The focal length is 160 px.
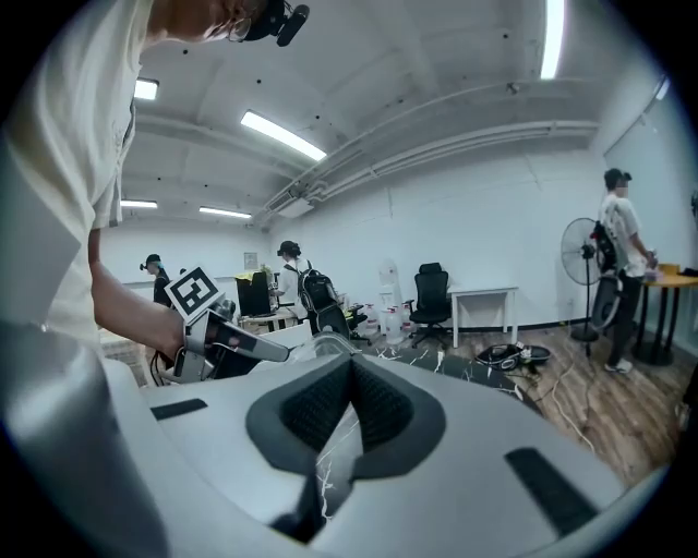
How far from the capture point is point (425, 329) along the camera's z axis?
2438mm

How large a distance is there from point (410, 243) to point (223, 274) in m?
4.87

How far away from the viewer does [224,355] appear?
180 mm

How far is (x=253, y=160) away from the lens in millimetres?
2290

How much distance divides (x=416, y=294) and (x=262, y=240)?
4.88 metres

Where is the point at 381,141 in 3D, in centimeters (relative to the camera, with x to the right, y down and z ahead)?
(52.8, -241.4, 240.0)

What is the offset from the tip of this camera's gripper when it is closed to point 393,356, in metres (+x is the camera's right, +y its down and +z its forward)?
(0.170, 0.257, 0.490)

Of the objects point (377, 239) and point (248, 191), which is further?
point (248, 191)

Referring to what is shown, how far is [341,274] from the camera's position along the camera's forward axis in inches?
134.63

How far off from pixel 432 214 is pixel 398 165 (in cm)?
91.6

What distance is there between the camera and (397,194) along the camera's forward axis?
266.6 cm

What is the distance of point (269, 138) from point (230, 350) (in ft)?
10.81

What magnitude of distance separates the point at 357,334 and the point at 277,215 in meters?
4.49

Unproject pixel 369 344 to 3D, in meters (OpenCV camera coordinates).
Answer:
(0.265, 0.997, 2.328)

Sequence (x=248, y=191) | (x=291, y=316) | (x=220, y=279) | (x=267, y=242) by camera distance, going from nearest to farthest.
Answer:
(x=291, y=316) < (x=248, y=191) < (x=220, y=279) < (x=267, y=242)

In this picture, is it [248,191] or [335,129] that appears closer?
[335,129]

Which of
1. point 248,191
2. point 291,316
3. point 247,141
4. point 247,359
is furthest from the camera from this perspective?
point 248,191

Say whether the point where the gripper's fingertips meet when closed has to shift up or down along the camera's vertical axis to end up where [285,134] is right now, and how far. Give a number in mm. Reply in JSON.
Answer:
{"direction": "up", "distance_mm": 1730}

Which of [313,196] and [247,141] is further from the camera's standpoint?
[313,196]

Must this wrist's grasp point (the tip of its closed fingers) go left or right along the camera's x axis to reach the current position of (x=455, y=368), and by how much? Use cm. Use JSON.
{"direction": "right", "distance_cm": 34.1}

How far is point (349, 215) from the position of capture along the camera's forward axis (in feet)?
10.73

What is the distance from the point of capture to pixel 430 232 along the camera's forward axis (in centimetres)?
239.3

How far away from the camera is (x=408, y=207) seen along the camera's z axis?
2573 mm

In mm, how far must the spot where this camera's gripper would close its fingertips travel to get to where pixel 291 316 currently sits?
1647

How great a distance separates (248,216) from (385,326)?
3.90 meters

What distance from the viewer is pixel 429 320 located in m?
1.85

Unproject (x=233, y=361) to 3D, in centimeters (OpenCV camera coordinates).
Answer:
(-16.4, 11.7, 18.8)
